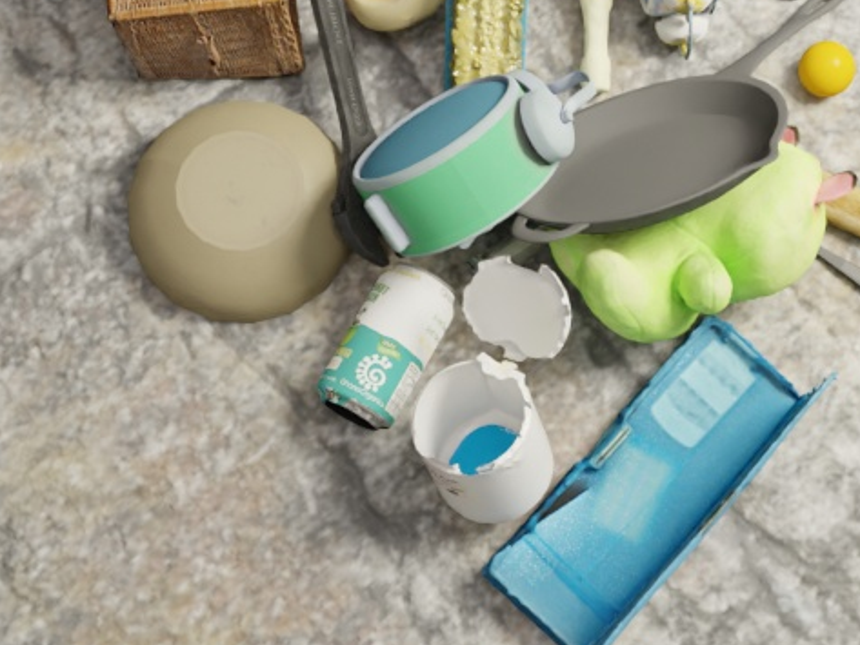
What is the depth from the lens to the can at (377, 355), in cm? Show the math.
Edge pixels: (430, 271), (347, 418)
Physical size parallel to the image plane ≈ 10.9 cm
Size in pixels = √((430 − 347)² + (418 − 271)²) = 169 px
Focal length ≈ 1670 px
Depth = focal length × physical size / size in pixels = 1670 × 10.9 / 169 = 107.7 cm
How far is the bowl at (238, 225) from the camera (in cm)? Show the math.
Edge pixels: (237, 99), (237, 323)
Physical size parallel to the image plane ≈ 14.7 cm
Size in pixels = 323 − 99 = 224 px
Depth = focal length × physical size / size in pixels = 1670 × 14.7 / 224 = 109.6 cm
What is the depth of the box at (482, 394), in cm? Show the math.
Edge pixels: (507, 257), (475, 522)
Physical size parallel to the image plane ≈ 16.5 cm
Size in pixels = √((507 − 475)² + (522 − 257)²) = 267 px
Depth = focal length × physical size / size in pixels = 1670 × 16.5 / 267 = 103.2 cm
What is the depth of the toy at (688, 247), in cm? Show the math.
Edge pixels: (568, 282), (824, 171)
Physical size parallel to the image plane ≈ 18.4 cm
Size in pixels = √((824 − 568)² + (282 − 171)²) = 279 px
Depth = focal length × physical size / size in pixels = 1670 × 18.4 / 279 = 110.1 cm
